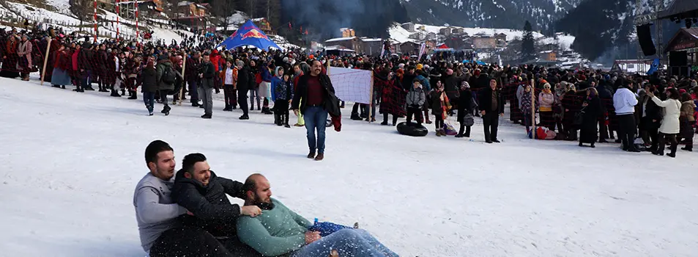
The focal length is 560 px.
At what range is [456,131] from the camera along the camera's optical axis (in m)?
14.2

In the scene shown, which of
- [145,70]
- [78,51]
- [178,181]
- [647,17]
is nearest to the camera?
[178,181]

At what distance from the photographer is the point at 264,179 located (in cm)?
401

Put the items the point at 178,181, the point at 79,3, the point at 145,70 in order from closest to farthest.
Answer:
the point at 178,181, the point at 145,70, the point at 79,3

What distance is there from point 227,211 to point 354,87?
11.9 meters

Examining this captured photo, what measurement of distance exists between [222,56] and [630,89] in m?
12.0

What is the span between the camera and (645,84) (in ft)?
44.6

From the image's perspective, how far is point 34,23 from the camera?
41375mm

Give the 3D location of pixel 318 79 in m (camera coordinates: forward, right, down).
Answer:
(8.73, -0.48, -0.75)

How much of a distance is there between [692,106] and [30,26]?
163 ft

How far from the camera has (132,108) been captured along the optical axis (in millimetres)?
14805

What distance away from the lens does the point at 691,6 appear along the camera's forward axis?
87.6ft

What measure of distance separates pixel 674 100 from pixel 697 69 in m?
23.5

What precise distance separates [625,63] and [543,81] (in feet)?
145

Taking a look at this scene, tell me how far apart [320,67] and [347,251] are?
210 inches

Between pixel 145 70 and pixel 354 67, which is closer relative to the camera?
pixel 145 70

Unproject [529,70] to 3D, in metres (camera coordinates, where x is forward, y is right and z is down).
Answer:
(22.64, 7.27, -2.31)

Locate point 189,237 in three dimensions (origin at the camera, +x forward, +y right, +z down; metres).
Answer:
(3.62, -1.03, 0.70)

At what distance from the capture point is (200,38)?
60.9 m

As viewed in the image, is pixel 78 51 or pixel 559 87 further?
pixel 78 51

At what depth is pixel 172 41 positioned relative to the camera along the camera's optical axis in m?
58.5

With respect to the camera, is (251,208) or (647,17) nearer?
(251,208)

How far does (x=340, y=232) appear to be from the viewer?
150 inches
